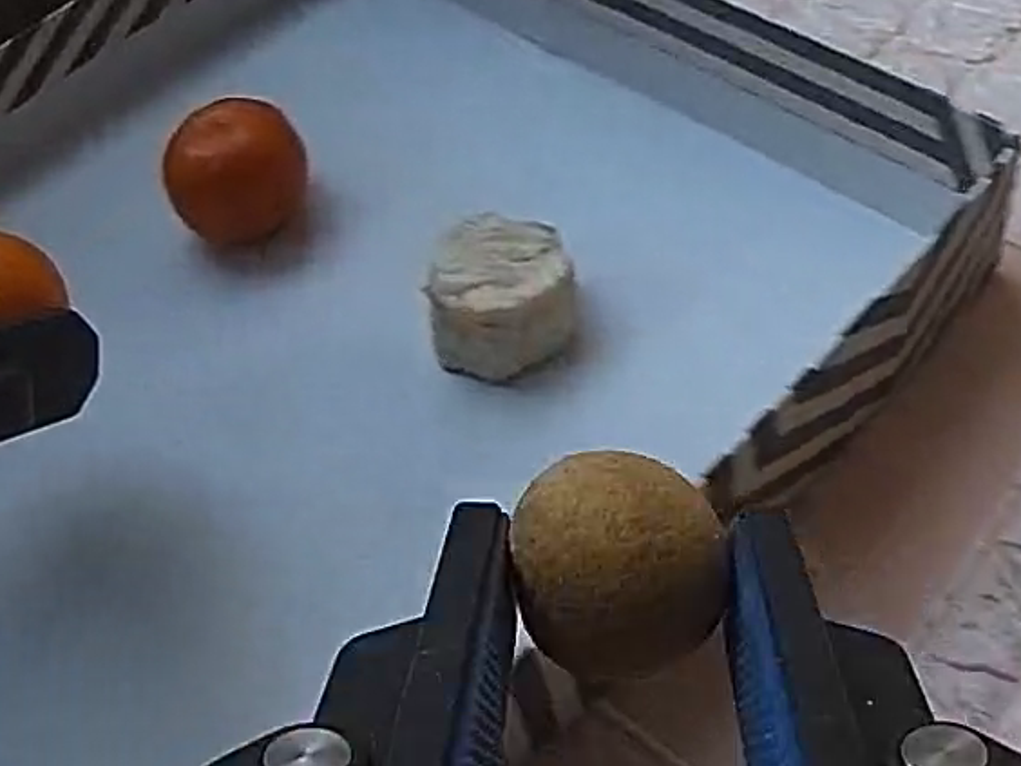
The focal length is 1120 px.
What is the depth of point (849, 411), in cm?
18.9
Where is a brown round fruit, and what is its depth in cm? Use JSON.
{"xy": [618, 564], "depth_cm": 10.9}
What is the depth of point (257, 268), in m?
0.246
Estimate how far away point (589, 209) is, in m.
0.249
